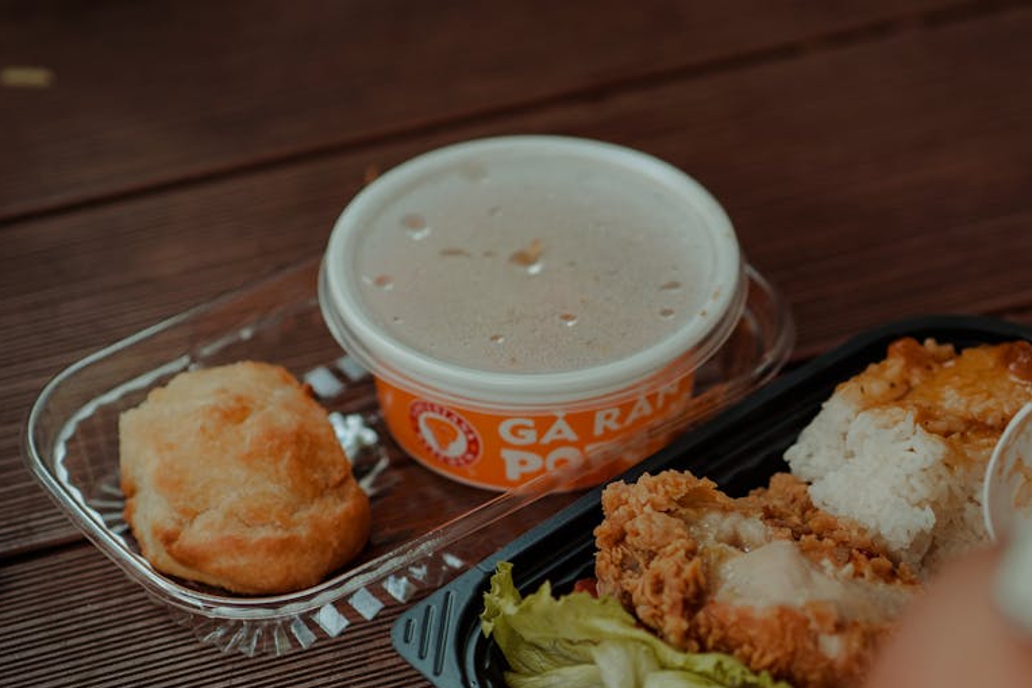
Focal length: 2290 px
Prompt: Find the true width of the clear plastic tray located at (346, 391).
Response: 10.5 centimetres.

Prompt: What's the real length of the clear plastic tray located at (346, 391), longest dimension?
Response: 21.3 centimetres.

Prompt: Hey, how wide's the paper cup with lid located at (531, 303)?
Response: 11.8 centimetres.

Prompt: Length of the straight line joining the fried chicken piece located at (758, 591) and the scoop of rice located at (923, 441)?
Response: 7.2 centimetres.

